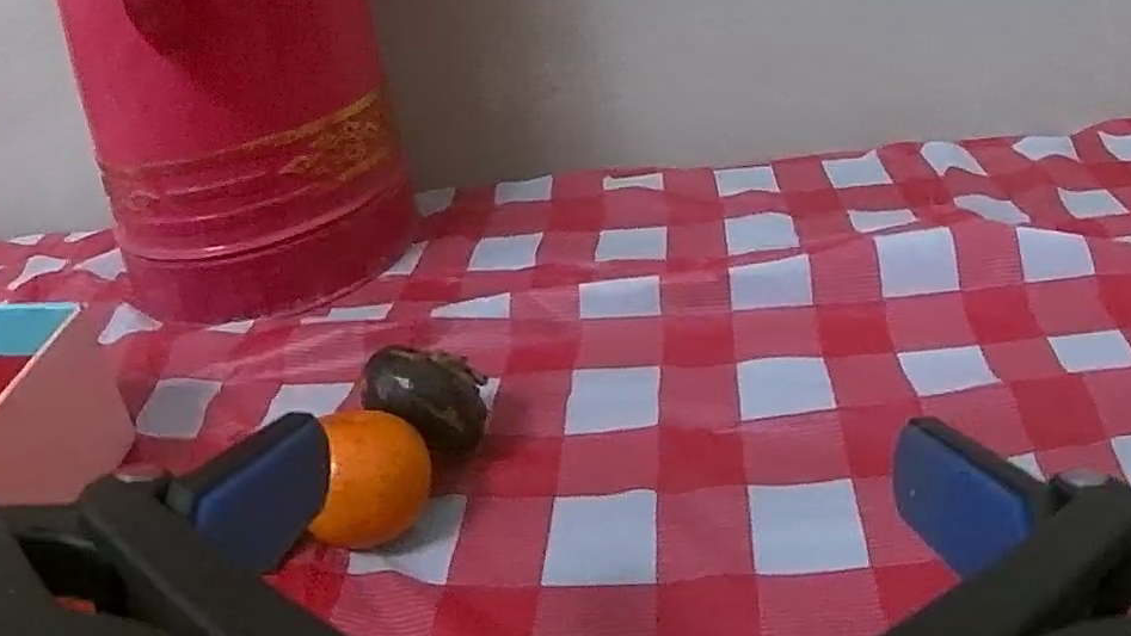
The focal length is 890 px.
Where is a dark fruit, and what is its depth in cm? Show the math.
Location: (424, 388)
Opposite edges: (370, 357), (485, 428)
Size in the image = √((485 − 370)² + (428 − 357)²) = 135 px
Actual size ≈ 4.1 cm
Distance = focal length × actual size ÷ size in the image = 890 × 4.1 ÷ 135 = 27.0 cm
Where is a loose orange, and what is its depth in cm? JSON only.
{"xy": [375, 475], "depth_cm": 22.4}
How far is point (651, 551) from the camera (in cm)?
22.8
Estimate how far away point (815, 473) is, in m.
0.25
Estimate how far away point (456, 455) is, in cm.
27.3
